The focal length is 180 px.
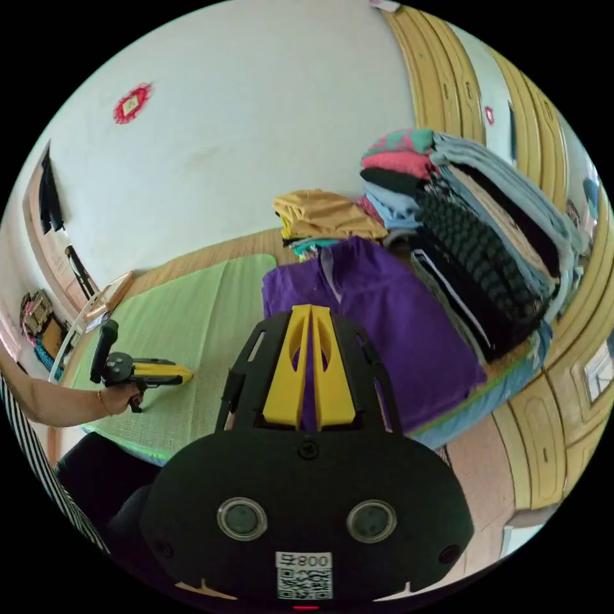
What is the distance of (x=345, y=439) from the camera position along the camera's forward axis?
4.8cm

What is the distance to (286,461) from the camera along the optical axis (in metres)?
0.042

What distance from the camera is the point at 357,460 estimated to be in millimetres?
42

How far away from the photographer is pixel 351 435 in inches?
1.92
